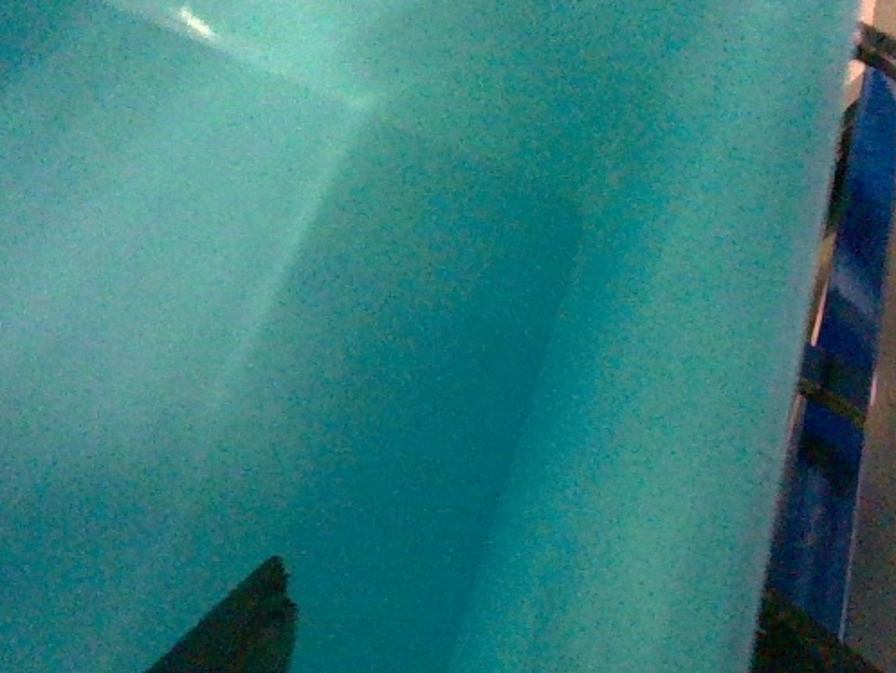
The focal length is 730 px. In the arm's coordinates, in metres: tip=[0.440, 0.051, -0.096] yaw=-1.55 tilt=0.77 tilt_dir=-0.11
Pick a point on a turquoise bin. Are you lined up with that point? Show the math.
Turquoise bin: pixel (393, 280)
Where the gripper would land if it went straight down: (441, 583)
Offset right in the image ≈ -0.012 m
Offset up in the image ≈ 0.076 m
Image right, in the arm's axes = (cos(yaw), sin(yaw)) = (cos(-1.55), sin(-1.55)) = (0.021, -1.000)
Image up, in the arm's axes = (-sin(yaw), cos(yaw)) = (1.000, 0.021)
Move = offset right * image right + offset up * image up = -0.012 * (0.021, -1.000) + 0.076 * (1.000, 0.021) = (0.076, 0.014) m
Target = tip + move = (0.440, 0.051) + (0.076, 0.014) = (0.516, 0.065) m
Distance to move = sqrt(0.076^2 + 0.014^2) = 0.077 m
Lined up (within 0.02 m)? 0.077 >= 0.02, so no
